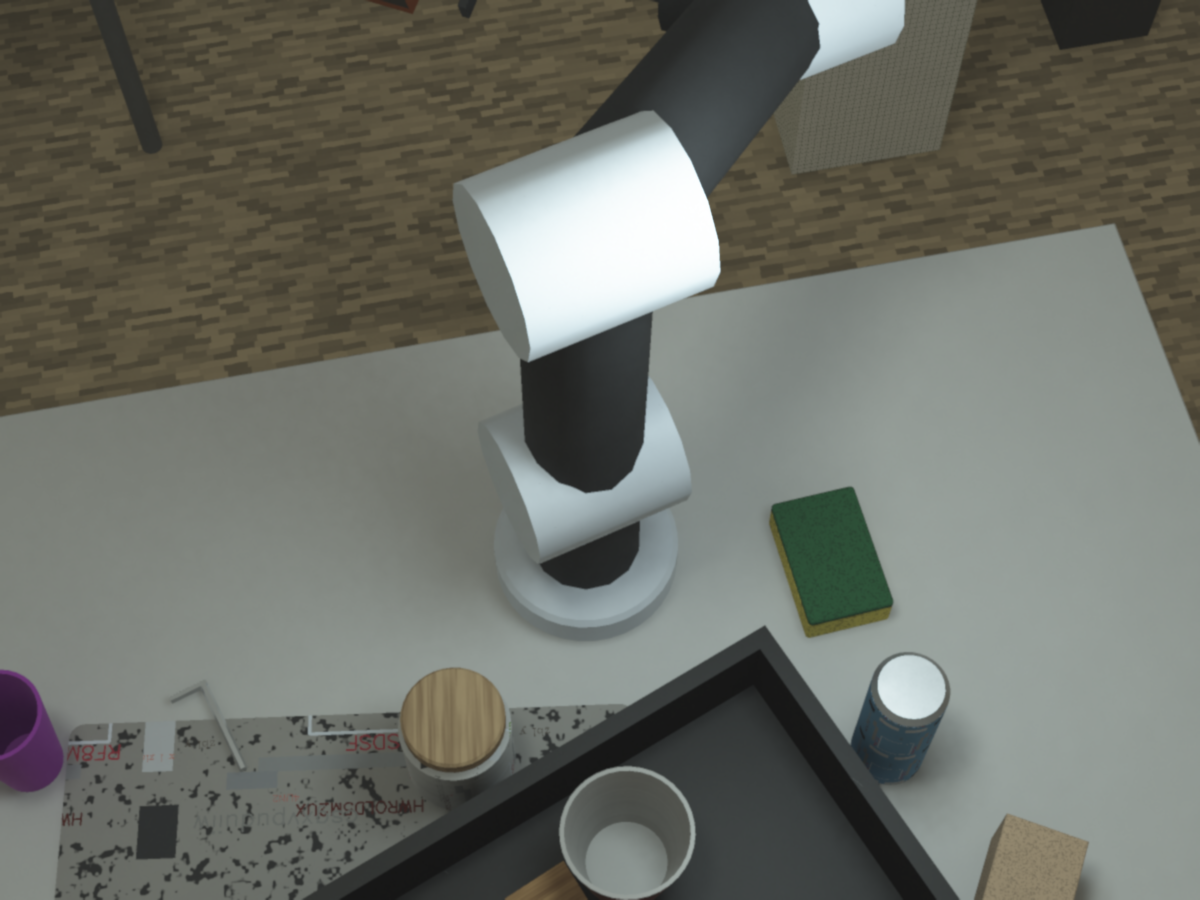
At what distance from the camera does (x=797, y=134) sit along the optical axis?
2501mm

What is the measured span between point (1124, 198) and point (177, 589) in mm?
1553

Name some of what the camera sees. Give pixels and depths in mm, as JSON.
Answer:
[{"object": "sponge", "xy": [830, 562], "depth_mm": 1447}, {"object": "can", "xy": [900, 716], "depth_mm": 1283}]

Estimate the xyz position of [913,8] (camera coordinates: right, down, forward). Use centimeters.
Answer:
(37.5, -52.8, 232.0)

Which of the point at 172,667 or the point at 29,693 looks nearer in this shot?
the point at 29,693

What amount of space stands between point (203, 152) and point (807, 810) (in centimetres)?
154.3

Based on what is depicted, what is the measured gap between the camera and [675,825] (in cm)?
133.6

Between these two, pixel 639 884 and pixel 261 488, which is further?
pixel 261 488

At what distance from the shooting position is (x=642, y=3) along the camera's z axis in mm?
2720

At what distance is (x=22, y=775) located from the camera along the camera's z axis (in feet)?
4.448

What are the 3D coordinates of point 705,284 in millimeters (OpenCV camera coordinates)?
(59, -92, 1075)

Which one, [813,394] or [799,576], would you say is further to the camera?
[813,394]

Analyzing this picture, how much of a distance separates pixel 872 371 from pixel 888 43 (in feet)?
1.249

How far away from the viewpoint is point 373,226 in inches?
100.35

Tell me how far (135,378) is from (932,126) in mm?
1081

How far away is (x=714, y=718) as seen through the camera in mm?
1419

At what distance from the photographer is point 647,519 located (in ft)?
4.789

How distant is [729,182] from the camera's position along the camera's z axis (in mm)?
2579
